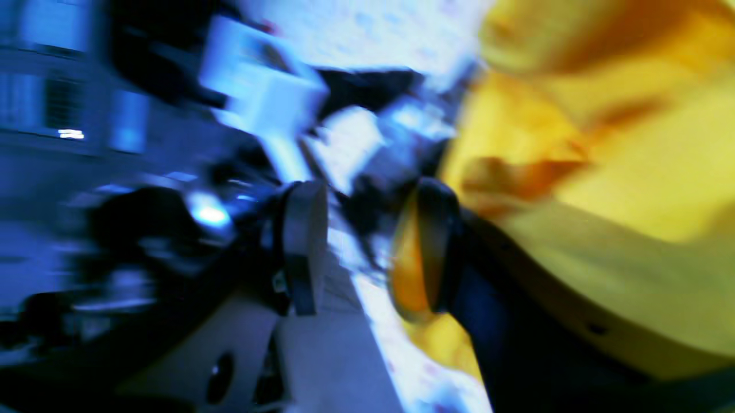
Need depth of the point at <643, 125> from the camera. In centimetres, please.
Roughly 14 centimetres from the viewpoint.
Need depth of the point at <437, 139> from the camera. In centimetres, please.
Roughly 22 centimetres from the viewpoint.
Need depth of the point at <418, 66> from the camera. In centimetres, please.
Roughly 24 centimetres from the viewpoint.
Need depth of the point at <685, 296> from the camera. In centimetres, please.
Roughly 12 centimetres from the viewpoint.
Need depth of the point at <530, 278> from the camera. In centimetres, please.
Roughly 6 centimetres from the viewpoint.
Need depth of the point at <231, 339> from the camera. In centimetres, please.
Roughly 7 centimetres from the viewpoint.
